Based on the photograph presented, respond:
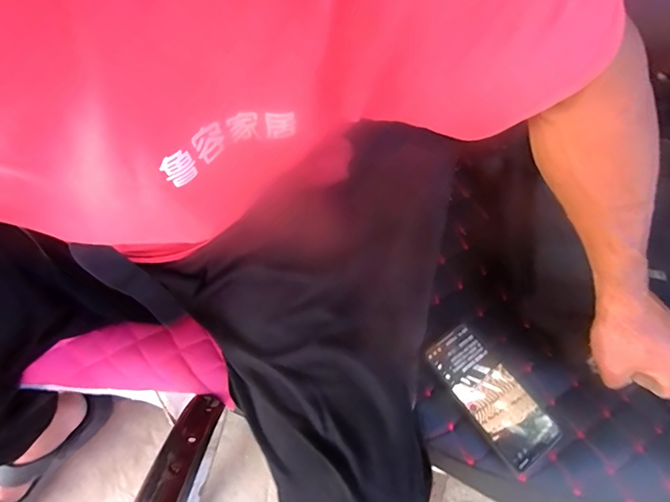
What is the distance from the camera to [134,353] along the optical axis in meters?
0.485

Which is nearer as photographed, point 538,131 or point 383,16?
point 383,16

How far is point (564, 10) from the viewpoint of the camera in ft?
0.731

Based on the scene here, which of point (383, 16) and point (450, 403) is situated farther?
point (450, 403)

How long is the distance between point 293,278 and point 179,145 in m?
0.174

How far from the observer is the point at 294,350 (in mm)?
332

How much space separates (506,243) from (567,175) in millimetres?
235

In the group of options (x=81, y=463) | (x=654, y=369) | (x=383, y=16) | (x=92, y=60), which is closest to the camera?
(x=92, y=60)

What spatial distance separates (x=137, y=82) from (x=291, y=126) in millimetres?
89

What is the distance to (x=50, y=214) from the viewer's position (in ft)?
0.996

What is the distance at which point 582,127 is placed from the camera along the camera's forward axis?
0.311 meters

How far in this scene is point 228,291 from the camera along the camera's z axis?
401mm

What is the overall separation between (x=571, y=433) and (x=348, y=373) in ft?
1.060

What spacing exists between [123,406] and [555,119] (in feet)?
2.703

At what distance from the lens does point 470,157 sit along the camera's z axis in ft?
2.084

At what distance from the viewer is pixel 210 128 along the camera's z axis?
0.755 ft

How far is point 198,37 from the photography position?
0.170 metres

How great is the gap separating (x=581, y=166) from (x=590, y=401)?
0.308 m

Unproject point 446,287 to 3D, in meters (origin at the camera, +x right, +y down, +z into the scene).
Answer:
(0.149, 0.049, 0.560)

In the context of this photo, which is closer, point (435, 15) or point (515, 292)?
point (435, 15)

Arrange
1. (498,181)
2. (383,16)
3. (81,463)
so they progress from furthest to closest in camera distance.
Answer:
(81,463), (498,181), (383,16)

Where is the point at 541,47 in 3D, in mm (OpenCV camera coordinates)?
(115, -113, 232)

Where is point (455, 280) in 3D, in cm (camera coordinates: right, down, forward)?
(16.2, 3.9, 56.6)
